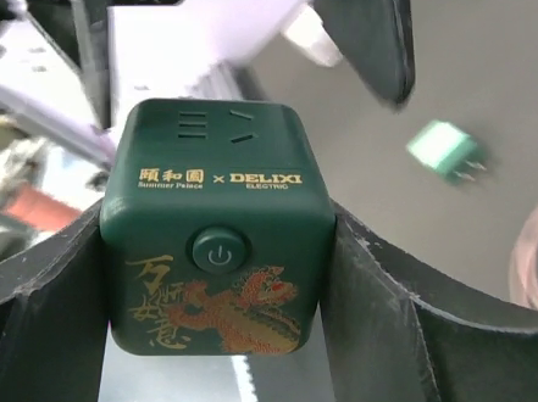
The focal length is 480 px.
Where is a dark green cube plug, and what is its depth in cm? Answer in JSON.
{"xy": [216, 222], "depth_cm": 10.9}
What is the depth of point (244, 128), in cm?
13.6
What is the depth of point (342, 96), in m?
0.589
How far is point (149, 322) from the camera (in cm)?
12.0
